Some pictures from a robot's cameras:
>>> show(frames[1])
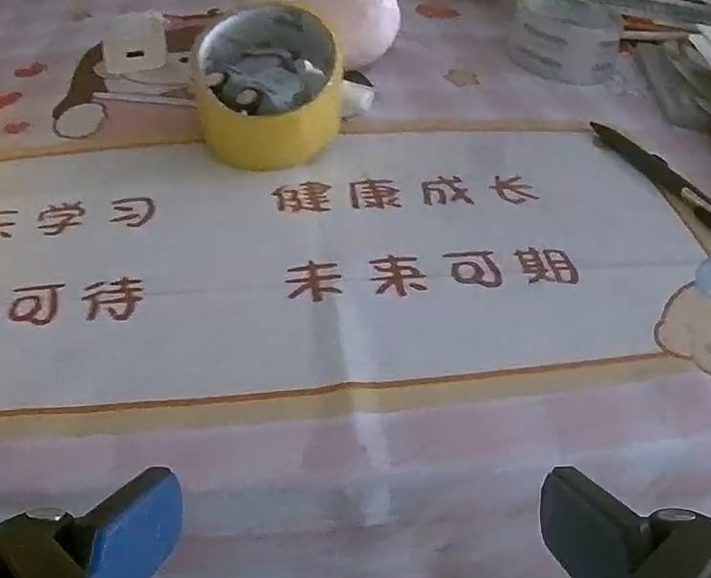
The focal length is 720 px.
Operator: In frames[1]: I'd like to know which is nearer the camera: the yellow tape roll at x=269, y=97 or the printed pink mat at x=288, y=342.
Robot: the printed pink mat
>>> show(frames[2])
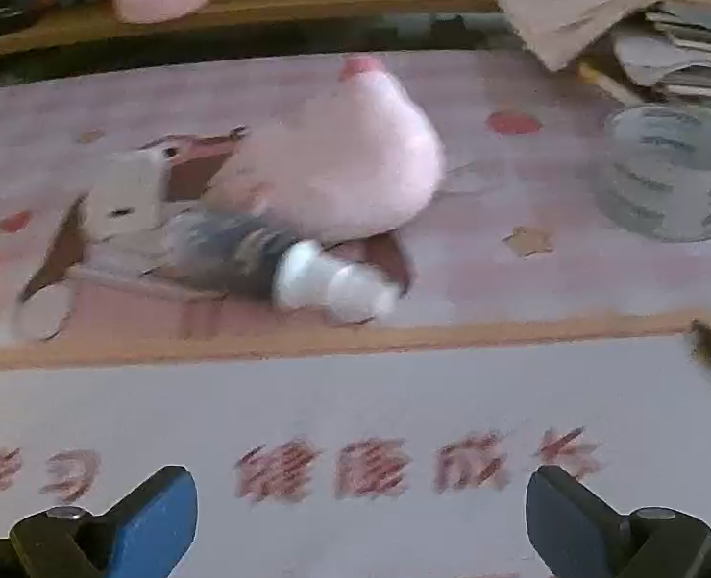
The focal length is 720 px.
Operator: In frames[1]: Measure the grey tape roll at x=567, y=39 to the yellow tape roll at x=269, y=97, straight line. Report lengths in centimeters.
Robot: 24 centimeters
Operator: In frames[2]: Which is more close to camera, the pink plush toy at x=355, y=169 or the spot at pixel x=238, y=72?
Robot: the pink plush toy at x=355, y=169
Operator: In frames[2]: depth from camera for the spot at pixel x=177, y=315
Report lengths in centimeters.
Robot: 34 centimeters
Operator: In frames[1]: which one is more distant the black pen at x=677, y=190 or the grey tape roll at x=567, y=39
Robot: the grey tape roll
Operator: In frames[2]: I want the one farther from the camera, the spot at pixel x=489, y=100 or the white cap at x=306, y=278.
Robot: the spot at pixel x=489, y=100
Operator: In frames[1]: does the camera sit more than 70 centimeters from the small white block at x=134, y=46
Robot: no
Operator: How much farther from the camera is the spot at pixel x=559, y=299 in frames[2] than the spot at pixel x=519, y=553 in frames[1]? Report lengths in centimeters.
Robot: 6 centimeters
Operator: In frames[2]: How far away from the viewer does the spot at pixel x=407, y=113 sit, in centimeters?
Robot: 34 centimeters
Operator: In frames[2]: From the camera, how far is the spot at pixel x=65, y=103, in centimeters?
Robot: 56 centimeters
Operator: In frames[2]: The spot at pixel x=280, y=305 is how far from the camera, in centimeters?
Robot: 34 centimeters
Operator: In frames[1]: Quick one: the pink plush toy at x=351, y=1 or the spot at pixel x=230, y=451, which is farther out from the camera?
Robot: the pink plush toy at x=351, y=1
